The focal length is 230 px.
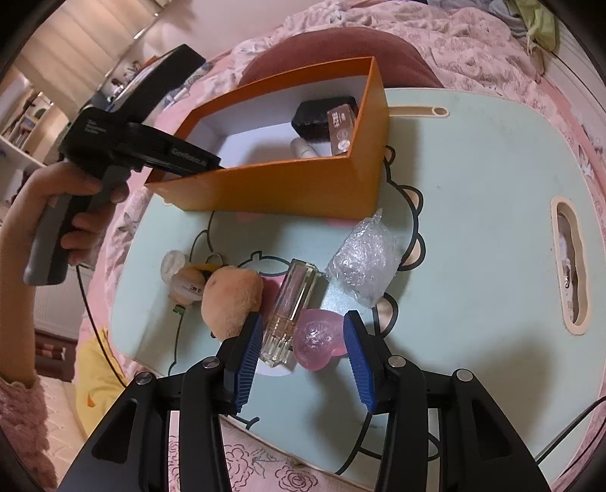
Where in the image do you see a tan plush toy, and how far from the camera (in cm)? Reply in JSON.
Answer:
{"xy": [231, 299], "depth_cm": 14.8}

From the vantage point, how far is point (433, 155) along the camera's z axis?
0.157 meters

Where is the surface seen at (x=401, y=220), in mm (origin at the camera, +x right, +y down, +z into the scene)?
(69, -25, 151)

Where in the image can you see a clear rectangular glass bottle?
(290,310)

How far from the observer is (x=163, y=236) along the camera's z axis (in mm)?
274

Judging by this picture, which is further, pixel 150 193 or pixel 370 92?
pixel 150 193

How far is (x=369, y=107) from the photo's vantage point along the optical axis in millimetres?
123

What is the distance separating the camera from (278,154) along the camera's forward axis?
22.6 cm

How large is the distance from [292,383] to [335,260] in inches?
3.46

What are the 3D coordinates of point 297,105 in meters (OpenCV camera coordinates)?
(-0.006, -0.164, 0.213)

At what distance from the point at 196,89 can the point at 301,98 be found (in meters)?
1.193

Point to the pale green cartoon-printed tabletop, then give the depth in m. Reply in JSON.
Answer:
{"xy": [474, 189], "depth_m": 0.134}

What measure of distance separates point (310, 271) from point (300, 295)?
0.054 ft

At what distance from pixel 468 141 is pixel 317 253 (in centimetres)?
16.8

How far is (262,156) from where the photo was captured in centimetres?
23.6

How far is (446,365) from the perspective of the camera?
10.7 cm

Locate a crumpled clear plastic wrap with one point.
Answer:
(366, 261)

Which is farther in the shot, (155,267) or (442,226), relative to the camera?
(155,267)

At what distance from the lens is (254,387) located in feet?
0.488

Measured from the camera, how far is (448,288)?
4.83 inches

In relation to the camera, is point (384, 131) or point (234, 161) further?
point (234, 161)
